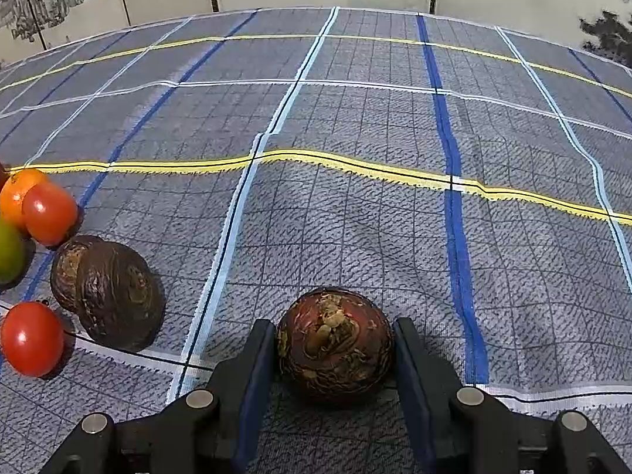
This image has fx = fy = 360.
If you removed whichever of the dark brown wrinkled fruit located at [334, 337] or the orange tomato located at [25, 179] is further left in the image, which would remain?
The dark brown wrinkled fruit

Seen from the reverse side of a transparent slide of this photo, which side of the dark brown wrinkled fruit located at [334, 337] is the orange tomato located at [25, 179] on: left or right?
Right

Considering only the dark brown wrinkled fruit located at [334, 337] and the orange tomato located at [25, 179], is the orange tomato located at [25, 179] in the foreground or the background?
The background

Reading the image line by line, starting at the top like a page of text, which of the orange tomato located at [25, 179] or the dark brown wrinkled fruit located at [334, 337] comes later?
The dark brown wrinkled fruit

